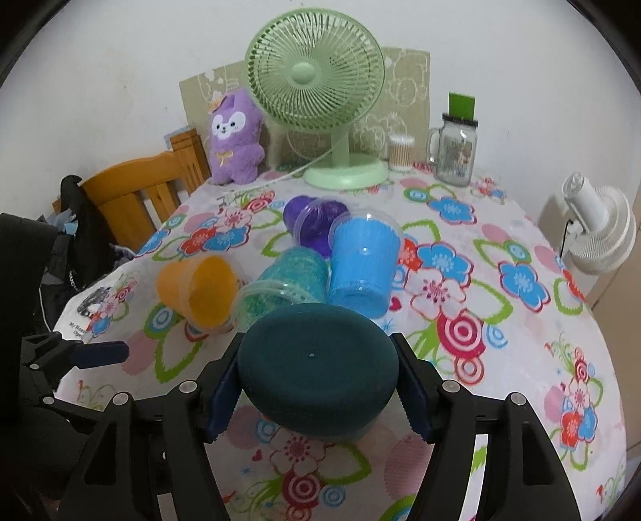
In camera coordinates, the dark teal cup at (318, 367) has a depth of 8.5 centimeters.
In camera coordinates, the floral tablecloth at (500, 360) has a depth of 16.9 centimeters.
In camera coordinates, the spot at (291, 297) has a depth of 16.4 centimeters.
